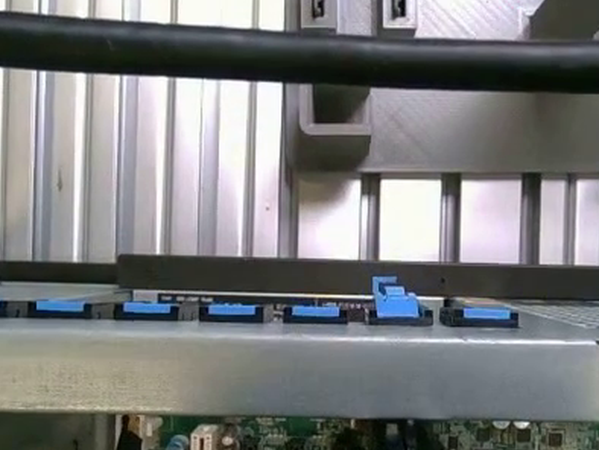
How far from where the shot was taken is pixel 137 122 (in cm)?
30.4

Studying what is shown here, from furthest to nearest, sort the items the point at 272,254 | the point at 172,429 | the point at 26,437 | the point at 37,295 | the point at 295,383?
the point at 272,254
the point at 172,429
the point at 37,295
the point at 26,437
the point at 295,383

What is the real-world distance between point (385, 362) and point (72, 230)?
22.5 cm

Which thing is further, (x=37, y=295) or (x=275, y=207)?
(x=275, y=207)

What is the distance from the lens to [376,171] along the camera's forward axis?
0.29 m

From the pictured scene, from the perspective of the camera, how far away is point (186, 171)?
30.0cm

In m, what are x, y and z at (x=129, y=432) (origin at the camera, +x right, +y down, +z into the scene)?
(-0.065, 0.080, 0.231)

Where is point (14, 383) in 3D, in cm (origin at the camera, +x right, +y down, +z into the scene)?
(-5.7, 3.2, 12.2)

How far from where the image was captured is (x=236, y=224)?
29.6 centimetres

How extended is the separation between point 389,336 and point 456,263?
0.525ft

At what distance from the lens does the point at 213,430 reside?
262 mm

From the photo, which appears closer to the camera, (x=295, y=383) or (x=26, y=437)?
(x=295, y=383)

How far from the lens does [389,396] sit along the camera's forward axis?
11.7 cm

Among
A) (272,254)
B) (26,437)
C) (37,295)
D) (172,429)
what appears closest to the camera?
(26,437)

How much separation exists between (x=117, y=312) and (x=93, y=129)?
0.610 ft

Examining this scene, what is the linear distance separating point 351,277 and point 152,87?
13.5cm

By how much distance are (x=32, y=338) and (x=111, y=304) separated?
2.5cm

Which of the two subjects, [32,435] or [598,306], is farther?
[598,306]

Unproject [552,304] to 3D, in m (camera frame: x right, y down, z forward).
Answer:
(0.106, 0.033, 0.241)

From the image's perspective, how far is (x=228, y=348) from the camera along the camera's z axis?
0.393ft

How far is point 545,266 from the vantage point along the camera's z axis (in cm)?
26.7

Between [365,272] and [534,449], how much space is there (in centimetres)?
11.2

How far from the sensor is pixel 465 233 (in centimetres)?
28.7
